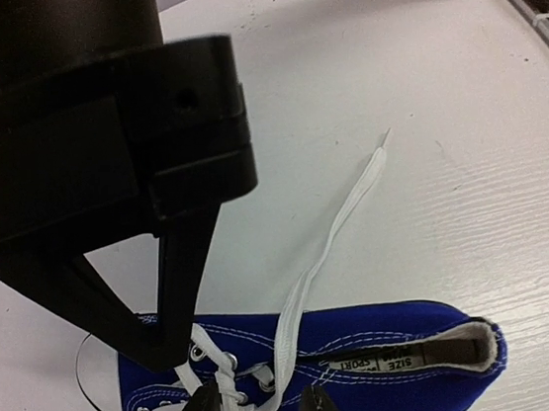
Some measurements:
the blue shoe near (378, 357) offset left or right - 0.048 m right
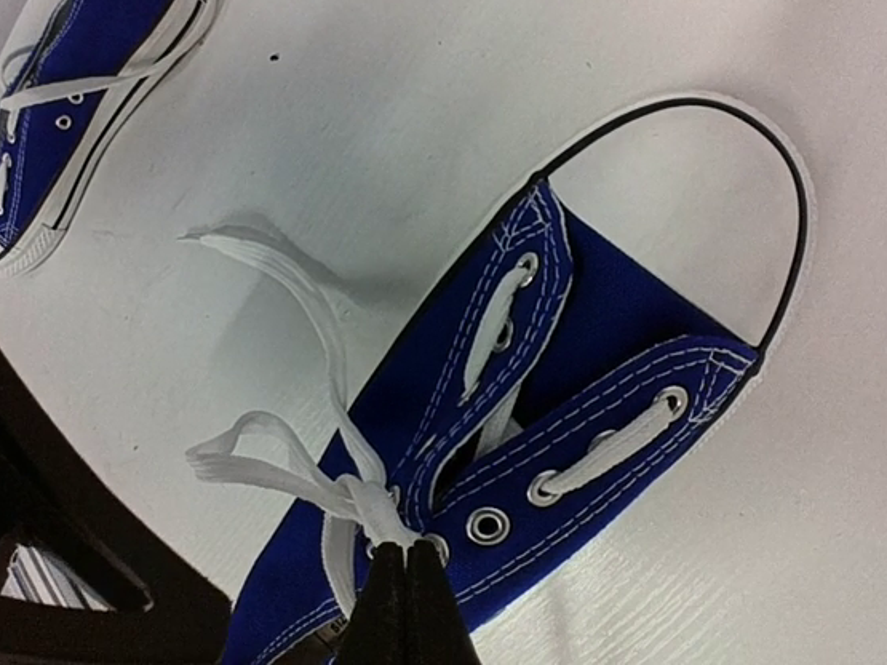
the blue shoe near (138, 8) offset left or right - 0.137 m left
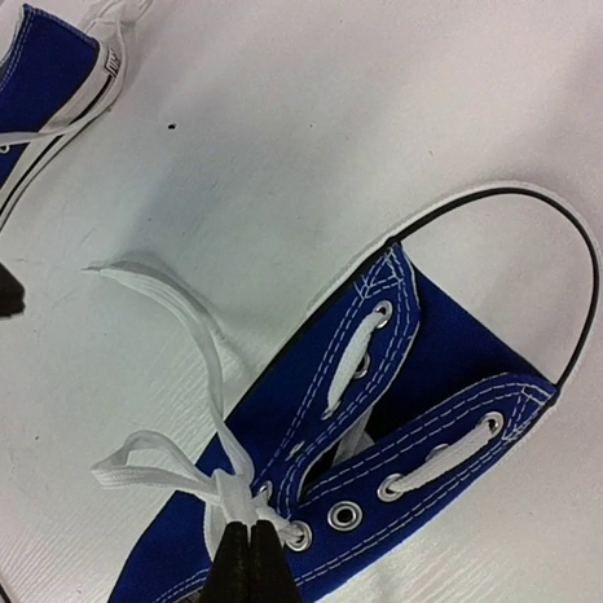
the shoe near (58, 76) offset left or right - 0.120 m left
